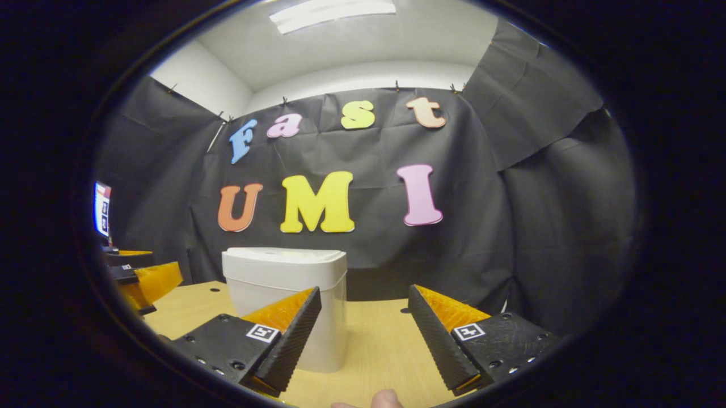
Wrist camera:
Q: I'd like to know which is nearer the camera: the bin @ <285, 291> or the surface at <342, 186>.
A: The bin @ <285, 291> is nearer the lens.
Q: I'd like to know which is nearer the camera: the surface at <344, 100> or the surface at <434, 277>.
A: The surface at <434, 277> is nearer the lens.
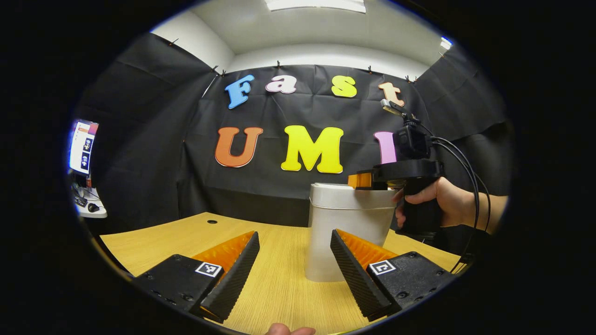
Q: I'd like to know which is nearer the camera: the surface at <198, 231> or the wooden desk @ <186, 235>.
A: The wooden desk @ <186, 235> is nearer the lens.
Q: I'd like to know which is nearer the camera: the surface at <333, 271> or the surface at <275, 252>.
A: The surface at <333, 271> is nearer the lens.
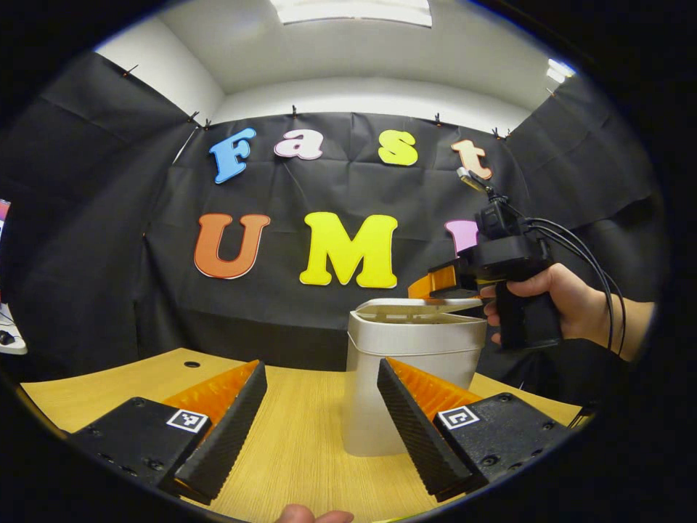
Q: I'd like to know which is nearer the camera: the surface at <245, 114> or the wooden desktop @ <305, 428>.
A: The wooden desktop @ <305, 428> is nearer the lens.
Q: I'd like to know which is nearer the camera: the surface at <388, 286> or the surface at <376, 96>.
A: The surface at <388, 286> is nearer the lens.
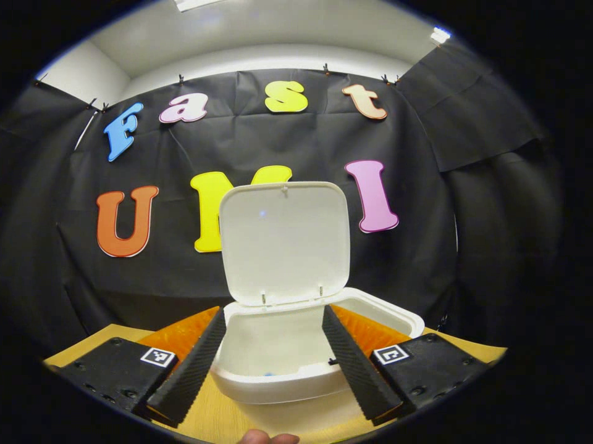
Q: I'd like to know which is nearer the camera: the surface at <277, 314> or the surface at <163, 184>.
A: The surface at <277, 314> is nearer the lens.
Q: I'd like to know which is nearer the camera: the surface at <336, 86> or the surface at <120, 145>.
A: The surface at <120, 145> is nearer the lens.
